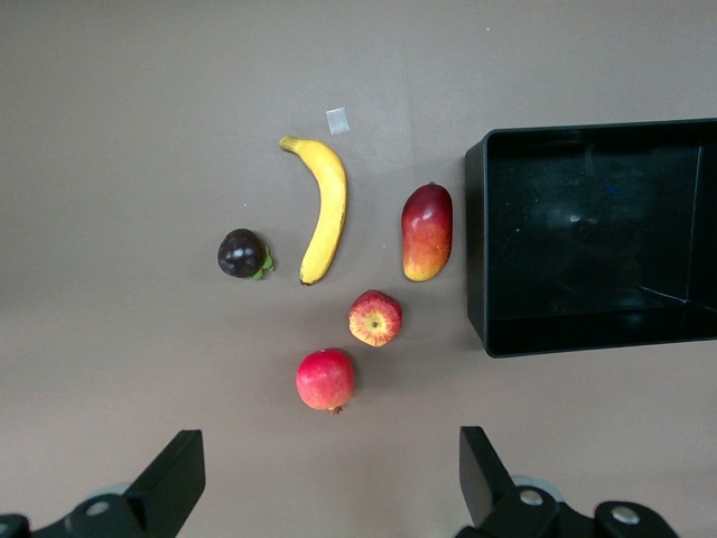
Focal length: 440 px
(1) Which direction, right or left, gets the banana over to the box seen at (482,248)?
Solution: right
(2) So if the apple seen at (375,317) were to go to where the banana seen at (323,206) is, what's that move in the camera's left/right, up/down and forward/back?
Solution: 0.066 metres left, 0.138 metres up, 0.003 metres forward
(3) Hey, if I want the gripper to line up with the box seen at (482,248), should it head down or up in the picture?
Solution: up
